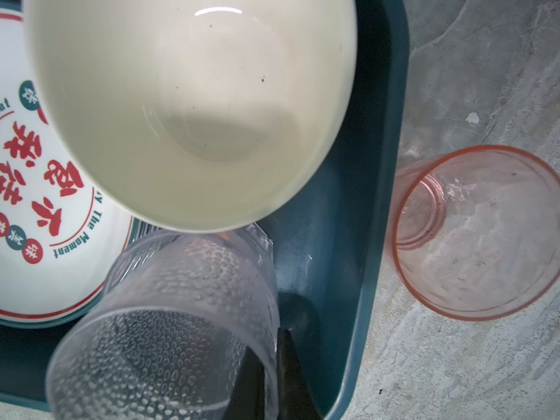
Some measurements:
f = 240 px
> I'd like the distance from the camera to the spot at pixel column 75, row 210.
roughly 165 millimetres
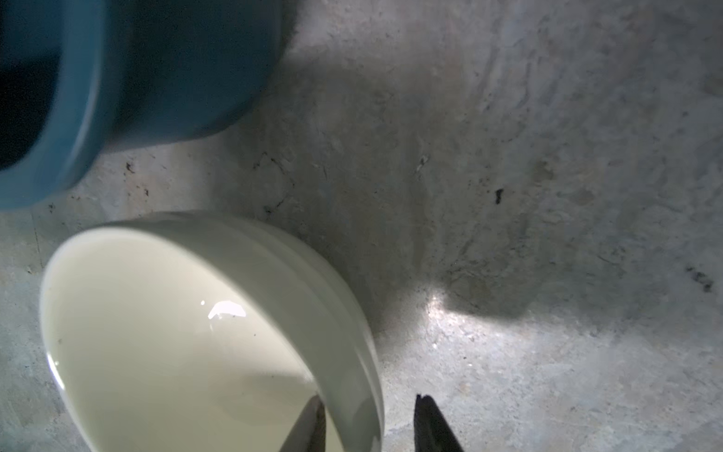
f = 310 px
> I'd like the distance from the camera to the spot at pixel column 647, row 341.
roughly 97 millimetres
